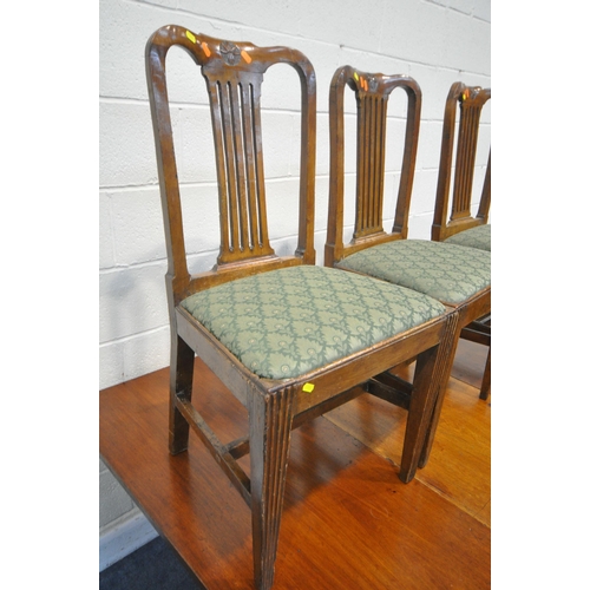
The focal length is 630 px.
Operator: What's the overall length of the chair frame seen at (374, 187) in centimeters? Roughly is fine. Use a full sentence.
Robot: At full length, the chair frame seen at (374, 187) measures close to 100 cm.
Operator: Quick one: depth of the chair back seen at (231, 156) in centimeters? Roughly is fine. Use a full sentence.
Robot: Relative to the camera, the chair back seen at (231, 156) sits at a depth of 130 cm.
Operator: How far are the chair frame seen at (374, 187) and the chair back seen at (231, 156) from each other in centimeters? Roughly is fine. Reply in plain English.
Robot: Straight-line distance, the chair frame seen at (374, 187) to the chair back seen at (231, 156): 47 cm.
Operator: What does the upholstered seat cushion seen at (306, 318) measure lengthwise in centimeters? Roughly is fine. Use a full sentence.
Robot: The object referred to as the upholstered seat cushion seen at (306, 318) is roughly 45 cm long.
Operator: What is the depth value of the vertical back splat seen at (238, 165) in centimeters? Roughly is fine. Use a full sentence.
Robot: The z-distance from the camera to the vertical back splat seen at (238, 165) is 132 cm.
